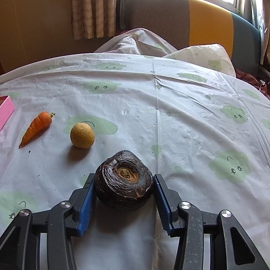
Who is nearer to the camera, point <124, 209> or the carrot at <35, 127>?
point <124, 209>
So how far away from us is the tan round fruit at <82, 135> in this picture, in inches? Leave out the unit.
5.2
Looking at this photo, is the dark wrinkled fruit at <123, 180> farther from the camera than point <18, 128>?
nope
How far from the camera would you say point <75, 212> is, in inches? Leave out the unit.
2.6
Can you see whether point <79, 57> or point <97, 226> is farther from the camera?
point <79, 57>
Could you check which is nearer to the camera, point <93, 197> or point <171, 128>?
point <93, 197>
